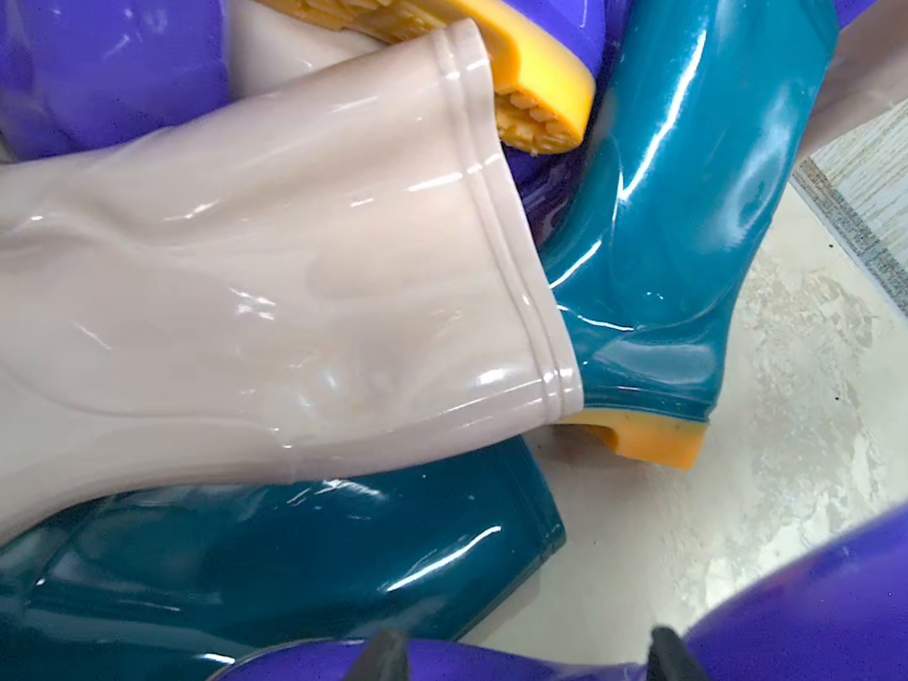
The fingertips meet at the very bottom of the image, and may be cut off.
In image space, the end effector points at the flat-lying teal boot at (x=735, y=26) after moving up.
The lateral move that lines the hand up with the flat-lying teal boot at (x=735, y=26) is 105 mm to the right.
The camera sees the flat-lying teal boot at (x=735, y=26) at a depth of 275 mm.
